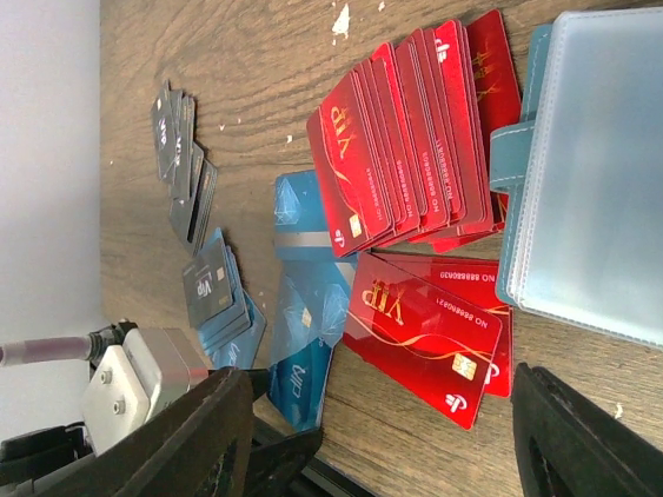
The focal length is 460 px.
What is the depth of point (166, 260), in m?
0.447
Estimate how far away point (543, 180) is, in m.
0.149
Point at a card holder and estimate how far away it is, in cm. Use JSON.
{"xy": [636, 170], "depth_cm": 13.3}
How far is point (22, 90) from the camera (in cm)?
60.1
